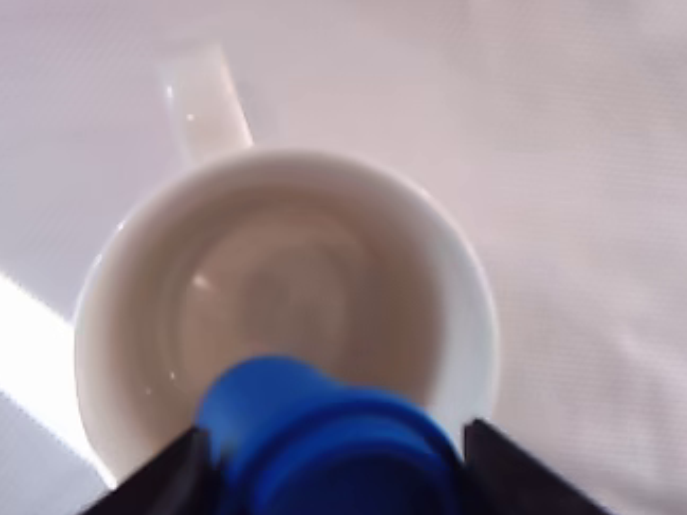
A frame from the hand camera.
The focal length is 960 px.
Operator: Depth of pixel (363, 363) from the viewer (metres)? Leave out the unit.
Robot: 0.267
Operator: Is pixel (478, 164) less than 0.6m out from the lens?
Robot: Yes
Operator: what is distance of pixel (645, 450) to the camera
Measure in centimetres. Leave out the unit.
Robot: 28.0
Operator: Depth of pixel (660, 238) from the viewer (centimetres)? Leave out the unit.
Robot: 28.0
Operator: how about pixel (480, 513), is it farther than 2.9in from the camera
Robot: Yes
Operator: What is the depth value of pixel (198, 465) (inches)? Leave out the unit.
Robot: 4.8
